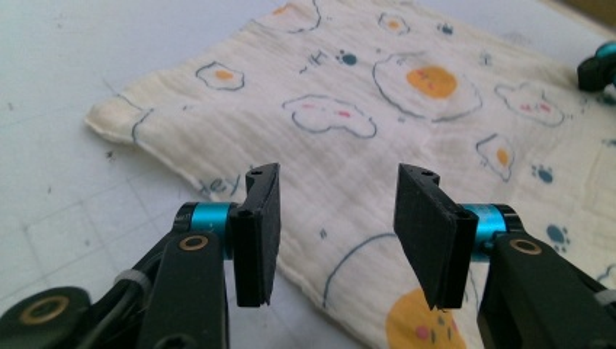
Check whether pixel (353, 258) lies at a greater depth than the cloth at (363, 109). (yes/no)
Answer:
no
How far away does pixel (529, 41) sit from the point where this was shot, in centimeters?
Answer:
approximately 31.6 cm
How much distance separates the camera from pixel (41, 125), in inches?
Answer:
approximately 5.9 in
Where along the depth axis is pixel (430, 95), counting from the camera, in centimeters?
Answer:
approximately 22.7 cm
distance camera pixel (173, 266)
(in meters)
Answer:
approximately 0.061 m
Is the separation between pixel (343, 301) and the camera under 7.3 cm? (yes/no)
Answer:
no
